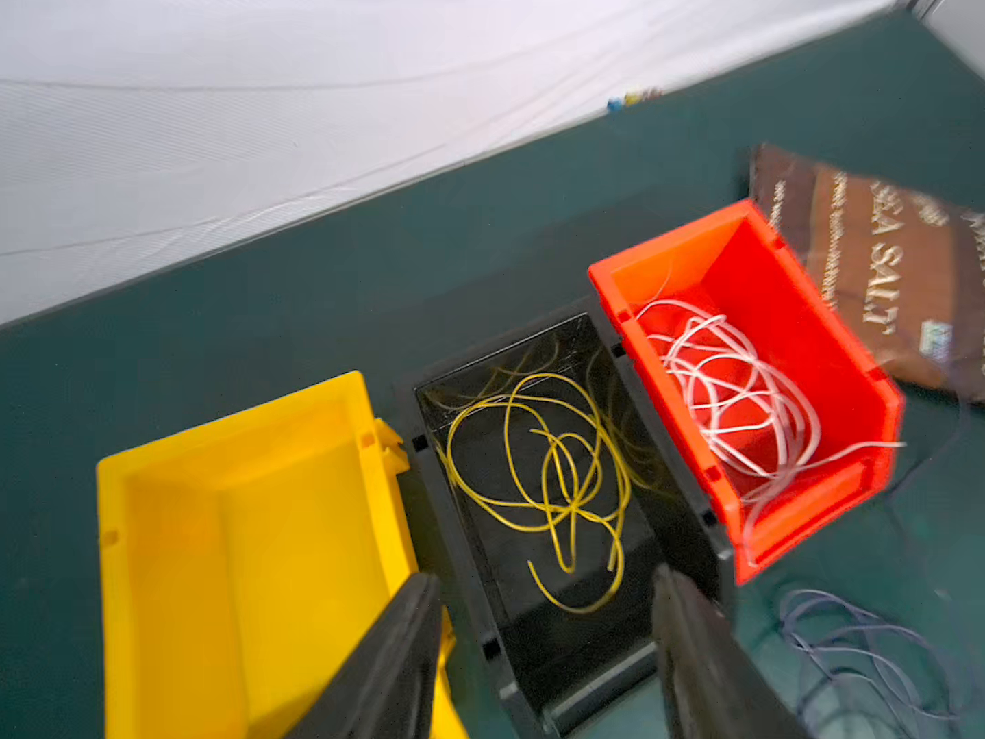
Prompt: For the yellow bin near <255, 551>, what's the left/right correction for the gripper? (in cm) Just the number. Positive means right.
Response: -16.9

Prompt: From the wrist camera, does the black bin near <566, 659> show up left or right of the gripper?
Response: right

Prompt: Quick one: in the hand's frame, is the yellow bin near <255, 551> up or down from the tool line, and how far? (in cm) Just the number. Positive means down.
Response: 13.5

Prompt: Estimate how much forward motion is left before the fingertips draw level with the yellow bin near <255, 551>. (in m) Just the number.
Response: 0.124

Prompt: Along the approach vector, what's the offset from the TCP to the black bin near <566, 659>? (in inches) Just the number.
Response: 3.5

